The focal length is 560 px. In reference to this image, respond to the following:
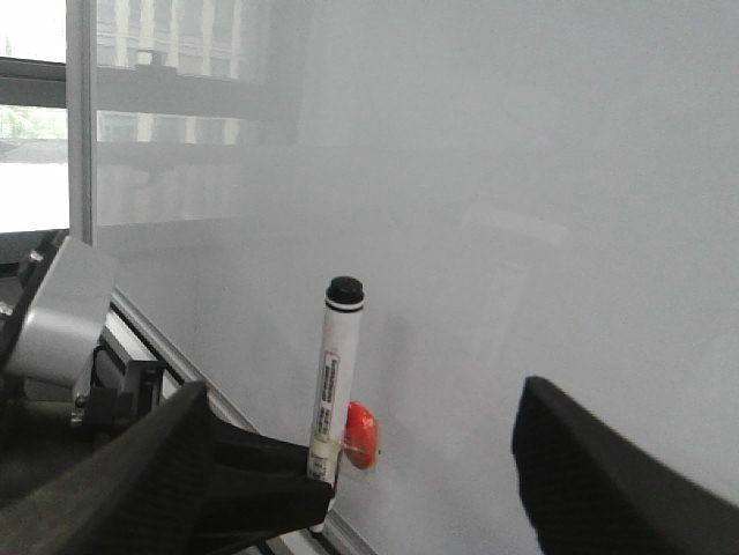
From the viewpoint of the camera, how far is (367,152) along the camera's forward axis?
287 millimetres

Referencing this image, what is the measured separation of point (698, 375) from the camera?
0.184m

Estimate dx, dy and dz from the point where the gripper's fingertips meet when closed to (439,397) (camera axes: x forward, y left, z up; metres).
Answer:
(0.152, -0.030, -0.031)

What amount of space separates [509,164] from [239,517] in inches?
7.11

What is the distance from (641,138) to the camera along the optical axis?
0.188m

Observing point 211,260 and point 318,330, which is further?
point 211,260

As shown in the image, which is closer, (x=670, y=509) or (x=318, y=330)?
(x=670, y=509)

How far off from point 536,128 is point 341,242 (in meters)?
0.130

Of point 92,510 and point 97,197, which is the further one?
point 97,197

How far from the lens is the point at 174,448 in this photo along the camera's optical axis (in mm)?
88

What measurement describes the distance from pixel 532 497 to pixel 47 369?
15.7 cm

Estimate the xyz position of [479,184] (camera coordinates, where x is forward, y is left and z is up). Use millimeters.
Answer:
(239, -45, 34)

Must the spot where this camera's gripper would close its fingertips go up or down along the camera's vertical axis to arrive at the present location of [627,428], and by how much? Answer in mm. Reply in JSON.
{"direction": "down", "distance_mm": 26}

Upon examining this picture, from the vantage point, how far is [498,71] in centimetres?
22.6

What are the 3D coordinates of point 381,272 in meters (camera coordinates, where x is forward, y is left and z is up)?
(0.290, -0.004, -0.004)

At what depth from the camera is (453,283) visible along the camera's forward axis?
25.5 cm

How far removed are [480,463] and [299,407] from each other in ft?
0.465

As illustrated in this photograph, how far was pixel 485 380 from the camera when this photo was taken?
0.248 metres

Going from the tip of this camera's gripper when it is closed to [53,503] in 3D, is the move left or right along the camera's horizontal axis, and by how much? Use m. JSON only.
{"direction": "left", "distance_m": 0.040}

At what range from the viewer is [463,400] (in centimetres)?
25.8

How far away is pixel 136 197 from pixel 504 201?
1.319ft

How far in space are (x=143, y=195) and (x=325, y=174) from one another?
266mm

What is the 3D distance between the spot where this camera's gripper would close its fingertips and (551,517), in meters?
0.037

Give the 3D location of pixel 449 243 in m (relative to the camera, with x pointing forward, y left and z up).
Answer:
(0.254, -0.034, 0.010)

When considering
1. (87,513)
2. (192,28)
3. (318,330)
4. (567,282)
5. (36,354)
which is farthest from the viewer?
(192,28)

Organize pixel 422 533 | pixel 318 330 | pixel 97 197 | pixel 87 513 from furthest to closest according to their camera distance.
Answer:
pixel 97 197 > pixel 318 330 > pixel 422 533 > pixel 87 513

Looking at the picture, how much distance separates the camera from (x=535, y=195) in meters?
0.220
